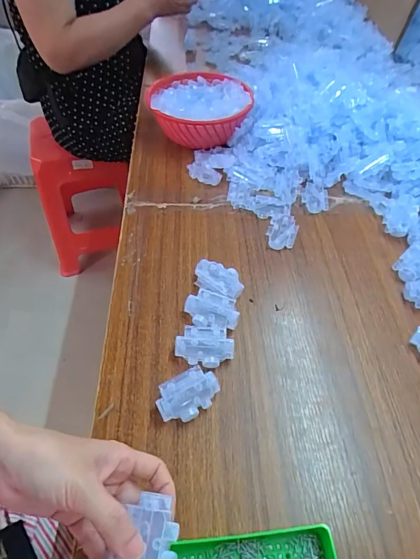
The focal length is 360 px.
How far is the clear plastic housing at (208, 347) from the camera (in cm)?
44.1
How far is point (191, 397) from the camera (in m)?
0.391
